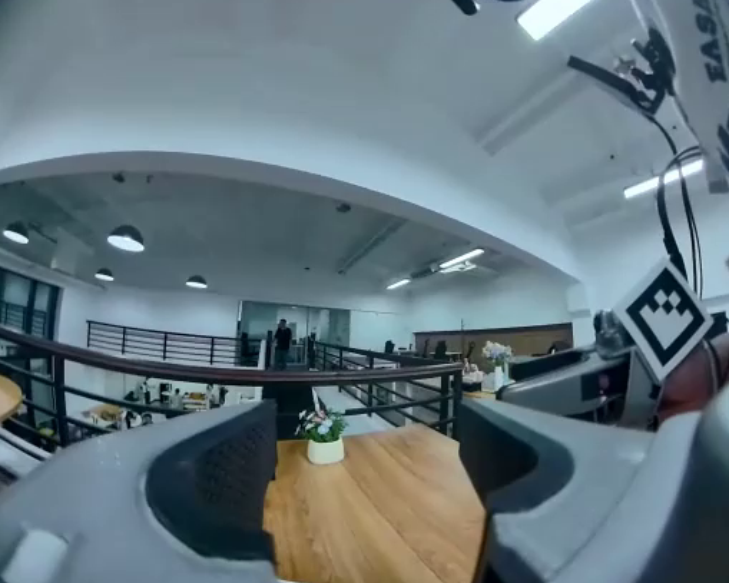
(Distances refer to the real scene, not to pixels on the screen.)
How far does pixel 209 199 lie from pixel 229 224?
2.758 feet

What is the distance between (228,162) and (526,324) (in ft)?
17.76

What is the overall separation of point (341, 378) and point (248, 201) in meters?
3.75

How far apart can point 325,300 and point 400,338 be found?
2.38 metres

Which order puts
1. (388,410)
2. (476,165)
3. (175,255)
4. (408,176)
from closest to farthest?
(388,410) < (408,176) < (476,165) < (175,255)

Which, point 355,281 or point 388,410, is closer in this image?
point 388,410

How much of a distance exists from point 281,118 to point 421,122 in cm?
140.9

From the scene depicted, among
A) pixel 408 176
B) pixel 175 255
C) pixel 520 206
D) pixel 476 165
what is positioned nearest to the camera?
pixel 408 176

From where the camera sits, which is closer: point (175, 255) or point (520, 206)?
point (520, 206)

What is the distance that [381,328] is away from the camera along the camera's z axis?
603.8cm

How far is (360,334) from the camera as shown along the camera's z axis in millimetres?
5773

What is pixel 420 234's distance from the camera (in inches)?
180.21

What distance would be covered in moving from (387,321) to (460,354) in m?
2.20

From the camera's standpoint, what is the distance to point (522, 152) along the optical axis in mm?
2191

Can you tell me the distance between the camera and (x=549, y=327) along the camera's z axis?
3.60m

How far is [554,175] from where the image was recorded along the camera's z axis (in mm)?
2373

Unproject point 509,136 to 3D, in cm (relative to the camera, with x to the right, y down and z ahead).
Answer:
(168.8, -185.4, 195.3)

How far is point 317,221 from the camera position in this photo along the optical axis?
428.8 centimetres

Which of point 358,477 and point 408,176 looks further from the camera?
point 408,176

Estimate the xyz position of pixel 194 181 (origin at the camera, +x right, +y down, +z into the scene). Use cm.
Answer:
(-278.3, -180.8, 282.2)

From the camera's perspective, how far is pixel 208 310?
17.318 ft

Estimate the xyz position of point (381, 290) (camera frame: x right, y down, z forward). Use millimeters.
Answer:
(508, -45, 6409)

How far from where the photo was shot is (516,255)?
221.1 centimetres
